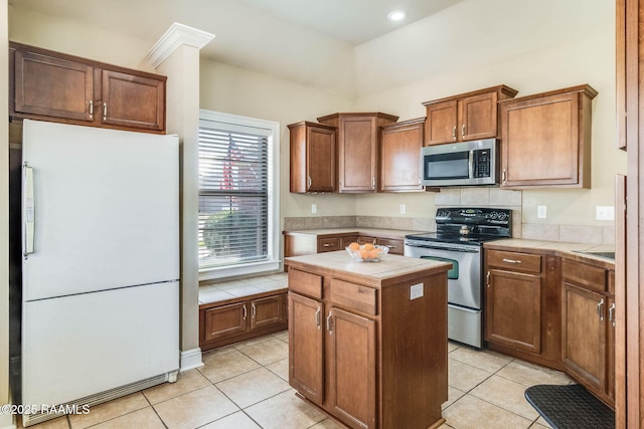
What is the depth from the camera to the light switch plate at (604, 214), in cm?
299.9
